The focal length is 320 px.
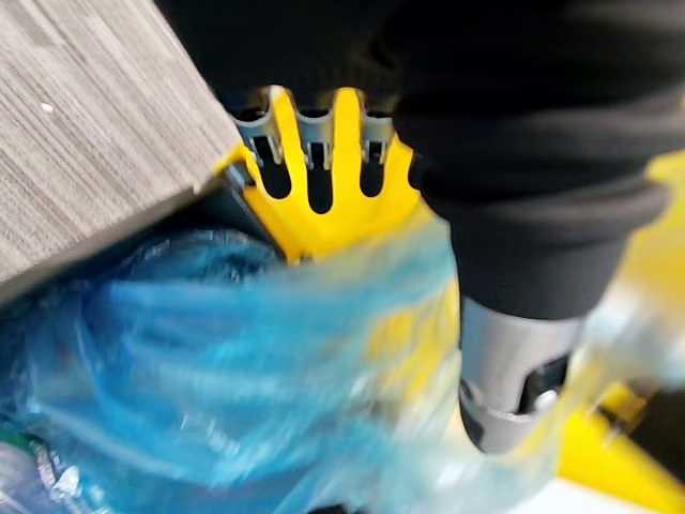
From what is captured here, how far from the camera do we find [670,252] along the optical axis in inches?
8.98

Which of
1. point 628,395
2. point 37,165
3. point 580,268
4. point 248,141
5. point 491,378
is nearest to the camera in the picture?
point 580,268

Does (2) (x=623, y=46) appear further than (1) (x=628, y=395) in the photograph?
No

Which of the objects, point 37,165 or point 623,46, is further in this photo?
point 37,165

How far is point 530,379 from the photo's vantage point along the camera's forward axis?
0.08 meters

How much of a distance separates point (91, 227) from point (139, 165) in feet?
0.52

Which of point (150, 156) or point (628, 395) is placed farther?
point (150, 156)

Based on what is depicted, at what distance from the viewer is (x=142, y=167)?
62.8 centimetres

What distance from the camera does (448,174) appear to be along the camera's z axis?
62 mm

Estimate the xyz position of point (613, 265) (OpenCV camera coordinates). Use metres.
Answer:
(0.052, 0.000, 0.065)

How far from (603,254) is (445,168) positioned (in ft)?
0.11

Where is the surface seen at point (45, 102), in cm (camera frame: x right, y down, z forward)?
(-50.7, -27.0, 52.6)

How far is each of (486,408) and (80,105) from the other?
775mm

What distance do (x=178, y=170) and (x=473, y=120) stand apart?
760 mm

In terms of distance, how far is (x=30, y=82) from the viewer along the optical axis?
0.51 meters

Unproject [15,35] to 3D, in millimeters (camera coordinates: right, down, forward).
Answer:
(-553, -377, 509)

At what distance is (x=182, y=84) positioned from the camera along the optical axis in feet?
2.42

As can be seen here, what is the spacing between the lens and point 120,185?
1.928 ft

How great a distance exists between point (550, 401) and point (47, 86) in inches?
31.29

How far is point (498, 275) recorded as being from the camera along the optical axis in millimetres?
67

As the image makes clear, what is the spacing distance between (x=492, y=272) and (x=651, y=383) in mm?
234

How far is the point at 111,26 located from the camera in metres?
0.65

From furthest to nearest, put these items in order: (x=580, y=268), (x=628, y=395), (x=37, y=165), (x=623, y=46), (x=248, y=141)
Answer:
(x=37, y=165) → (x=628, y=395) → (x=248, y=141) → (x=580, y=268) → (x=623, y=46)
